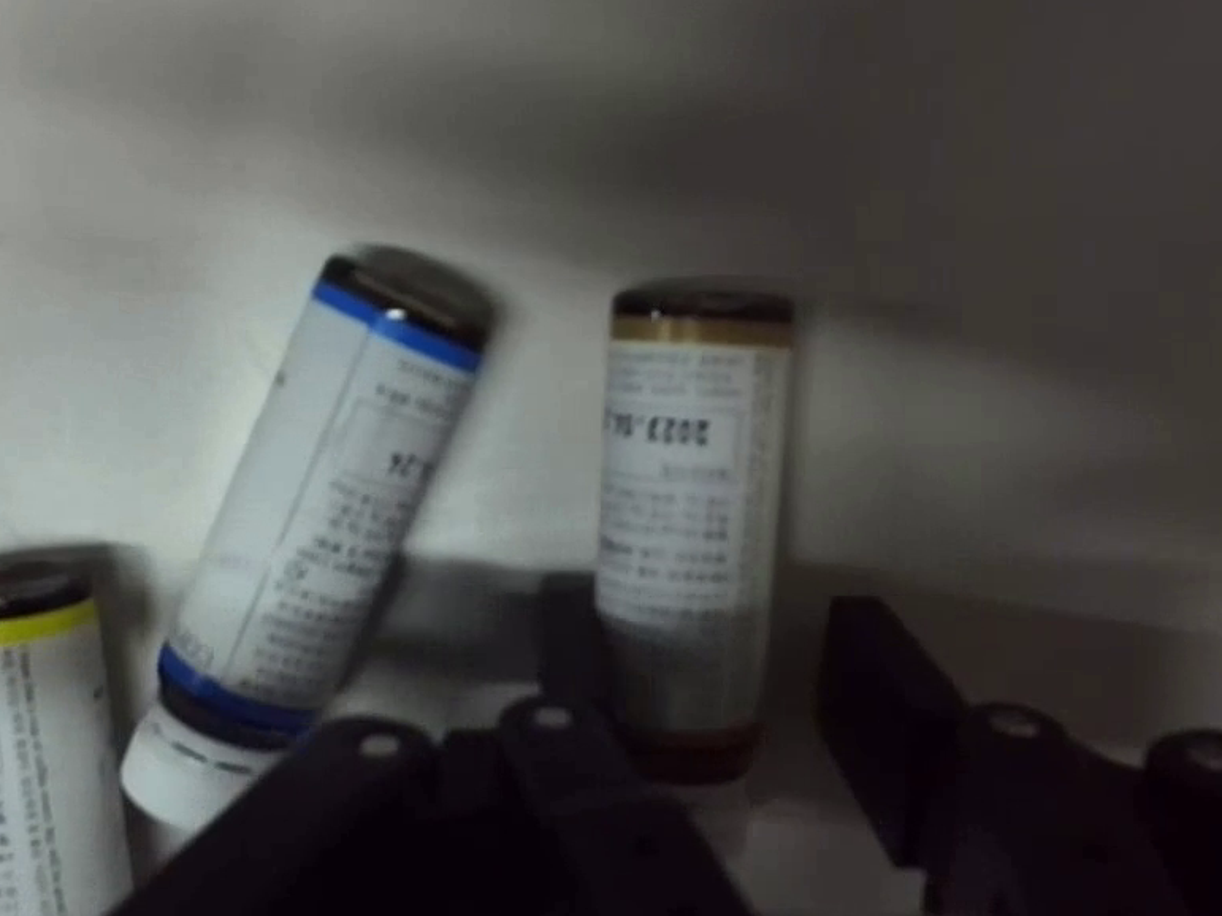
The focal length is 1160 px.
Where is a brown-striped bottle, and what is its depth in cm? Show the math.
Pixel: (695, 493)
Opposite edges: (598, 526), (778, 538)
Size in pixels = sqrt((778 - 598)**2 + (538 - 526)**2) = 180 px
Real size ~ 2.4 cm
Distance = focal length * real size / size in pixels = 1160 * 2.4 / 180 = 15.5 cm
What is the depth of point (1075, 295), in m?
0.16
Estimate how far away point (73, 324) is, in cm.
16.4
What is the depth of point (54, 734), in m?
0.16
